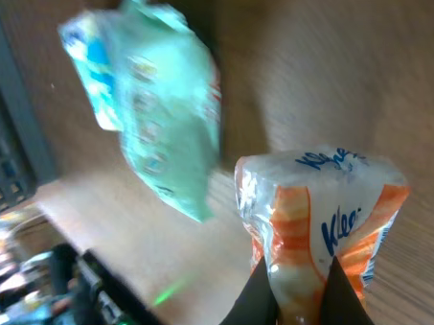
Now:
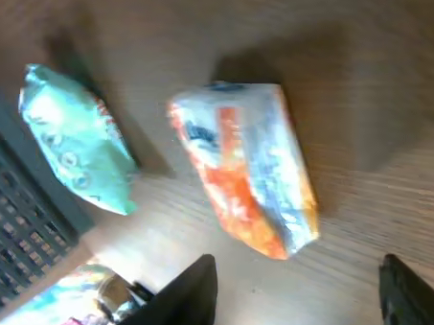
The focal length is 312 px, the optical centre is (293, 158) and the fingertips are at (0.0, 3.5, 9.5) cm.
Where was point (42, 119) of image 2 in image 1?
[150, 75]
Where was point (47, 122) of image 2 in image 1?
[152, 81]
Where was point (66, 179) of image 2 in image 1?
[135, 156]
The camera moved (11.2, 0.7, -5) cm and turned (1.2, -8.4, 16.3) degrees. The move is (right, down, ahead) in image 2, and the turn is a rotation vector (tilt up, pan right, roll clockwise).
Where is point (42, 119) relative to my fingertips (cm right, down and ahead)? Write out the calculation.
Match in image 1: (150, 75)
Lens distortion: small
Without the rotation = (150, 75) rotated by (-1.2, 8.4, -16.3) degrees = (187, 121)
Parallax in x = 187 - 42 = 145 px
Pixels from centre = 187 - 293 = -106 px
Depth = (focal length * move right - pixels from centre * move ahead) / parallax = (312 * 11.2 - (-106) * (-5)) / 145 = (3494.4 - 530) / 145 = 2964.4 / 145 = 20.4 cm
Right of the camera ≈ -16.6 cm
Down from the camera ≈ -2.6 cm
Offset = (right, down, depth) - fingertips = (-16.6, -2.6, 20.4) - (0.0, 3.5, 9.5) = (-16.6, -6.1, 10.9) cm
Between the fingers? no
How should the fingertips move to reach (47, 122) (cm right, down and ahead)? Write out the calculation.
Match in image 1: (152, 81)
Lens distortion: small
Without the rotation = (152, 81) rotated by (-1.2, 8.4, -16.3) degrees = (190, 126)
Parallax in x = 190 - 47 = 143 px
Pixels from centre = 190 - 293 = -103 px
Depth = (focal length * move right - pixels from centre * move ahead) / parallax = (312 * 11.2 - (-103) * (-5)) / 143 = (3494.4 - 515) / 143 = 2979.4 / 143 = 20.8 cm
Right of the camera ≈ -16.6 cm
Down from the camera ≈ -2.4 cm
Offset = (right, down, depth) - fingertips = (-16.6, -2.4, 20.8) - (0.0, 3.5, 9.5) = (-16.6, -5.9, 11.3) cm
Between the fingers? no
